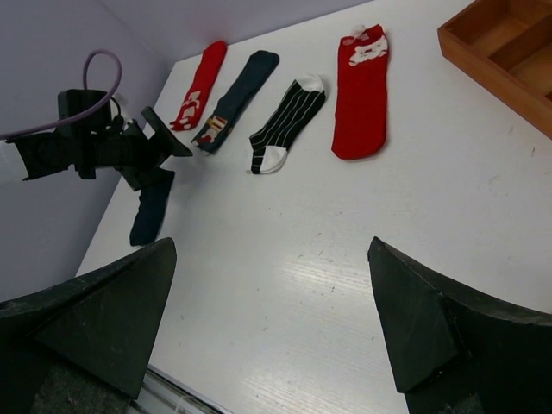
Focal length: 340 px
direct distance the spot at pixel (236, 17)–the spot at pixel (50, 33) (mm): 417
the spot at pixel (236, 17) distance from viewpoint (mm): 739
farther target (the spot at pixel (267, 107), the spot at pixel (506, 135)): spot at pixel (267, 107)
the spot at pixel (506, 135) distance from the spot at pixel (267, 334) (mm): 377
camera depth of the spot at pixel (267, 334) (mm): 446
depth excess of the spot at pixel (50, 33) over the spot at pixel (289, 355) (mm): 329
